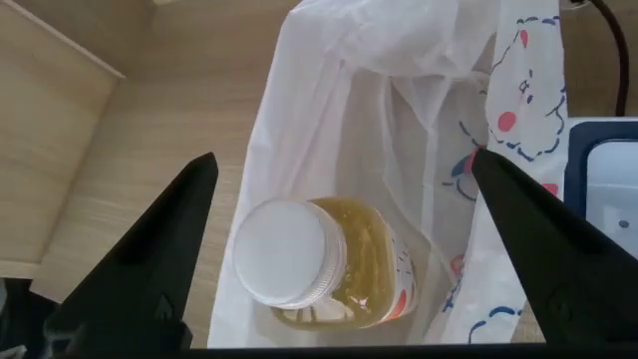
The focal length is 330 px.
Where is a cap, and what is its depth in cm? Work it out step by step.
Position in the image: (289, 248)
Opposite edges: (285, 308), (293, 201)
Span in pixels = sqrt((293 - 285)^2 + (308 - 201)^2) = 107 px
Actual span: about 3.2 cm
Depth = focal length * actual span / span in pixels = 330 * 3.2 / 107 = 9.9 cm
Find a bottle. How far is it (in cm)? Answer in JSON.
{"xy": [322, 262], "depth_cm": 9.5}
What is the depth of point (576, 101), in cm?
24.8
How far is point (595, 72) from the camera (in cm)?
25.2
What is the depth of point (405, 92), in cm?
29.9
